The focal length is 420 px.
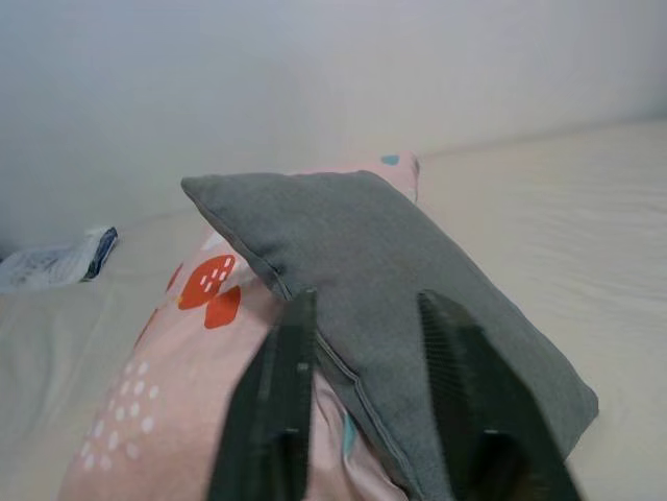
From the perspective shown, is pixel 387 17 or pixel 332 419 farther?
pixel 387 17

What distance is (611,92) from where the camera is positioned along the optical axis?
0.982 metres

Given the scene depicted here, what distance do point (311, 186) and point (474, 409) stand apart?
0.359 meters

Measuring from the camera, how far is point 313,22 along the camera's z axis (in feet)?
2.780

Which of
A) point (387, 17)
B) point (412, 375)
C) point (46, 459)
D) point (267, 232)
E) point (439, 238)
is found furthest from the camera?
point (387, 17)

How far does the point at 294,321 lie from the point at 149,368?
15.72 inches

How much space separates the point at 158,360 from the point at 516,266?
0.537 meters

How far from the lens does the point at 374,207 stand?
1.375 ft

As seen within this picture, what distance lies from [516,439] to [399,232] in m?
0.338

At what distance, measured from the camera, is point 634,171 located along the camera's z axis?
0.833m

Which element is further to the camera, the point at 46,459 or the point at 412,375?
the point at 46,459

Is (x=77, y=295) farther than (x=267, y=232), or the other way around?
(x=77, y=295)

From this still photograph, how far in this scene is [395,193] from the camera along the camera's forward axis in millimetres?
462

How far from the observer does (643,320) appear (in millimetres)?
543

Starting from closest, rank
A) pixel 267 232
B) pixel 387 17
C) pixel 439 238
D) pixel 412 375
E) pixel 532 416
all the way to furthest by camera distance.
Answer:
pixel 532 416 < pixel 412 375 < pixel 267 232 < pixel 439 238 < pixel 387 17

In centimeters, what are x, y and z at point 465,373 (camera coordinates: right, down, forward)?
(2.5, 2.4, 7.6)

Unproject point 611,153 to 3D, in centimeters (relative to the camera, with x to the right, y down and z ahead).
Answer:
(61.8, -19.6, 90.2)

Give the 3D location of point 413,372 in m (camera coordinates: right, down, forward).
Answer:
(0.063, 0.095, 0.310)

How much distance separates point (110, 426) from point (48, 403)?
32.9 cm

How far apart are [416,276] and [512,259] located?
393 millimetres

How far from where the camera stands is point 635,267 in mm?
629

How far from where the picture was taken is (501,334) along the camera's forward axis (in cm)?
35.3

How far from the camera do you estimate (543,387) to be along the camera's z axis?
350 millimetres
